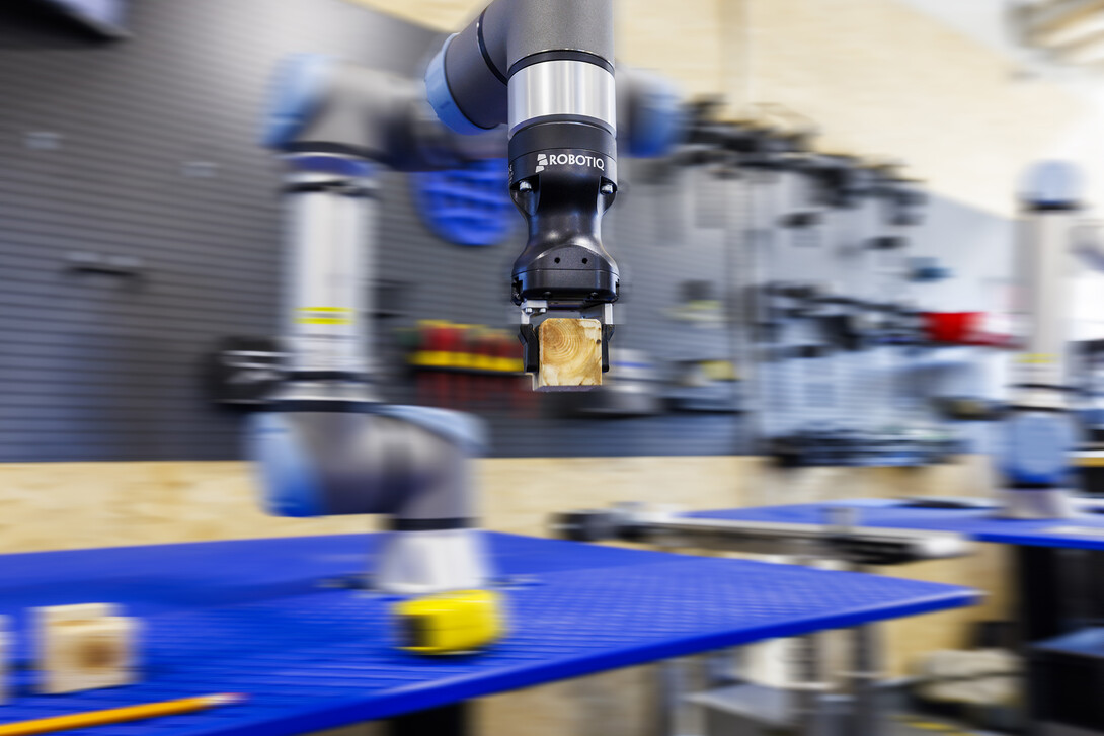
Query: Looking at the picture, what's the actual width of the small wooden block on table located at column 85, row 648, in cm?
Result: Around 5.5 centimeters, I'd say.
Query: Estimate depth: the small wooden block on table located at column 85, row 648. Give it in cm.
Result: That's 74.3 centimeters.
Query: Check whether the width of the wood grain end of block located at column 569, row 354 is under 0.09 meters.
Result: Yes
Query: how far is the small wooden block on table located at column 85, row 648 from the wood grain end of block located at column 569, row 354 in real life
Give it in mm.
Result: ~379 millimeters
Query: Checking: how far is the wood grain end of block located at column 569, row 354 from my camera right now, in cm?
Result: Around 82.3 centimeters.
